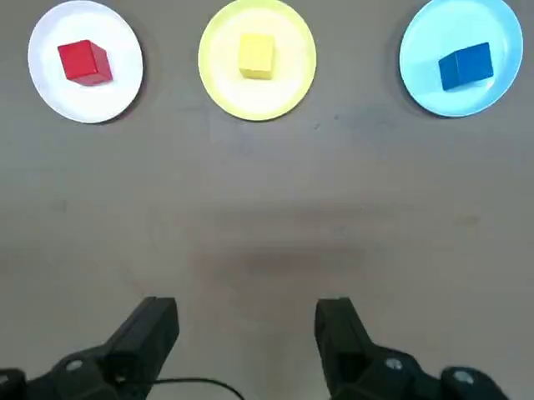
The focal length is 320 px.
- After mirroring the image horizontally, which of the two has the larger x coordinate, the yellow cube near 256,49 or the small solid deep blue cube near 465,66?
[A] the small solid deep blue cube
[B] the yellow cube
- B
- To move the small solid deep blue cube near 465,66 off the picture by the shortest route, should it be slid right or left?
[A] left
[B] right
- B
